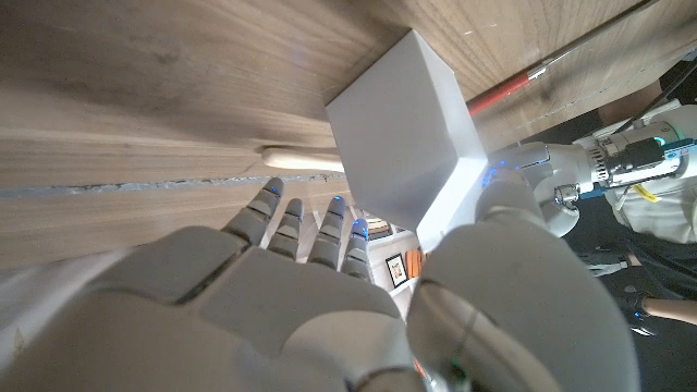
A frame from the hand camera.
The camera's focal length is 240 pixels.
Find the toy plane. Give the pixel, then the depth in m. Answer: not found
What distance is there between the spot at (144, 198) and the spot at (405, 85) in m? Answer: about 0.253 m
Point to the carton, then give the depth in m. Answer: (405, 142), 0.136 m
